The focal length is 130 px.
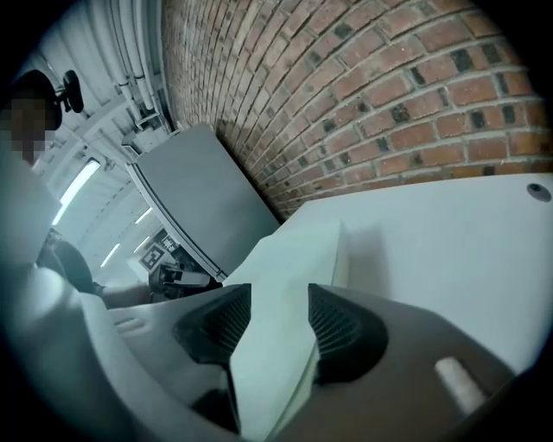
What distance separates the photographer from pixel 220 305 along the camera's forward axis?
0.216 feet

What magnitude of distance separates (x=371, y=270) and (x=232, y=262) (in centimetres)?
73.0

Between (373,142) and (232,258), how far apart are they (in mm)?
836

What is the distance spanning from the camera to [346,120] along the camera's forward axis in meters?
0.28

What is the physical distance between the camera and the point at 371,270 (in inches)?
6.99

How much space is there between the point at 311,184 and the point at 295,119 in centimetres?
26.8

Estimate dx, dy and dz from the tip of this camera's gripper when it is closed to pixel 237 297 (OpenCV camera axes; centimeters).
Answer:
(-2.0, 0.1, -2.5)

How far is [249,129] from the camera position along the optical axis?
1.874ft

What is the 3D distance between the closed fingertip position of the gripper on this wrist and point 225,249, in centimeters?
70.3

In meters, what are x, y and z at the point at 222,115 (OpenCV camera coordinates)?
(-0.317, -0.626, 0.623)

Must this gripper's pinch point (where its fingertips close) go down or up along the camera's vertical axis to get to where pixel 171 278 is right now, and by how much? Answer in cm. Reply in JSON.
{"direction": "down", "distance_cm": 7.2}

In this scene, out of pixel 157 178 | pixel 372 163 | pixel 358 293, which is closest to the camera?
pixel 358 293

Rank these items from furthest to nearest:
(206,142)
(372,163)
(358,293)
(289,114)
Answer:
(206,142) → (289,114) → (372,163) → (358,293)

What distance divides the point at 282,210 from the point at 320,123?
2.036 ft

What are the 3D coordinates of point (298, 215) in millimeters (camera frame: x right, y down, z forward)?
(95, -21, 544)

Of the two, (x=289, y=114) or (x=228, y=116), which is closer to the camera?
(x=289, y=114)

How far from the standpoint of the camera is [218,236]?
0.72 meters

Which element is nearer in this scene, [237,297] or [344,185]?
[237,297]

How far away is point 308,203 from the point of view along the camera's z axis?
585 mm

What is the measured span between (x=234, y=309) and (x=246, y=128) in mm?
741

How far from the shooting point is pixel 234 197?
2.543 feet

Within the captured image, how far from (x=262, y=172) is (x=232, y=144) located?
11.56 inches

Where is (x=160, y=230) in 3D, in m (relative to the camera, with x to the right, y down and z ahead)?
(-4.431, 0.409, 4.053)

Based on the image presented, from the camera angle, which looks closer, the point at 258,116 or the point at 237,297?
the point at 237,297

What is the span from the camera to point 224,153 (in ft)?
2.44

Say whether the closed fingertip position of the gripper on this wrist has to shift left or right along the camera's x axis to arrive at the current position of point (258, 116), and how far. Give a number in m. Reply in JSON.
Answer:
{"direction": "left", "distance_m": 0.067}

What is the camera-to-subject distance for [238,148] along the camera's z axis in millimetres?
771
